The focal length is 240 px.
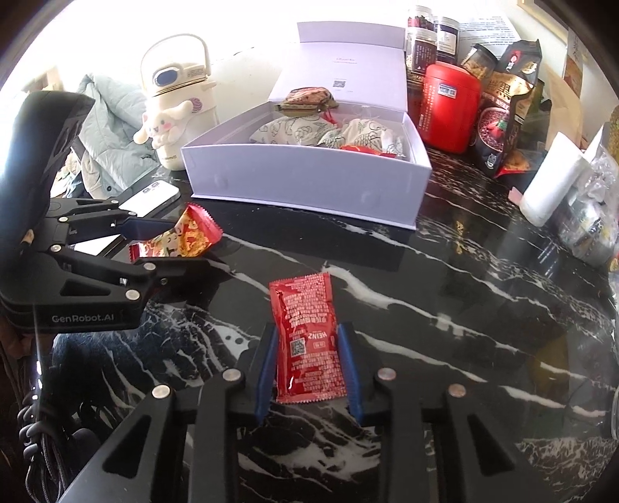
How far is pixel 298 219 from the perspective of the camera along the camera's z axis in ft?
0.654

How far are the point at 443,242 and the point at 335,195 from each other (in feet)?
0.336

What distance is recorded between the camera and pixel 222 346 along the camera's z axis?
5.00 inches

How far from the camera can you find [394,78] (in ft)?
0.957

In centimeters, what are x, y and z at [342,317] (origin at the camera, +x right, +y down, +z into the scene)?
(2.1, 3.0, 13.9)

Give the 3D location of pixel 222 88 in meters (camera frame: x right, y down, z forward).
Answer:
(-0.305, -0.643, 0.632)

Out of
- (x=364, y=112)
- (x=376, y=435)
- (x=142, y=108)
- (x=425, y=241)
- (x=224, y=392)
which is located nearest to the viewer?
(x=224, y=392)

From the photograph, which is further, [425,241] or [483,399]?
[425,241]

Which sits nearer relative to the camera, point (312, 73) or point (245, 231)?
point (245, 231)

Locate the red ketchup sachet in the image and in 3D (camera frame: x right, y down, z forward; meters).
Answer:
(307, 336), at (0.000, 0.036, 0.120)

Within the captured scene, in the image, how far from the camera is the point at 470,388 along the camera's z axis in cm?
10.3

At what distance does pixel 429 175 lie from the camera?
0.492 ft

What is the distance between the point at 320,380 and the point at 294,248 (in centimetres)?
10.0

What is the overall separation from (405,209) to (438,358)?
118 millimetres

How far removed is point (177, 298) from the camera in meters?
0.149

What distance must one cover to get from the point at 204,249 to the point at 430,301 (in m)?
0.158

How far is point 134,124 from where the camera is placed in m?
0.522

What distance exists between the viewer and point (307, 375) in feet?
0.357
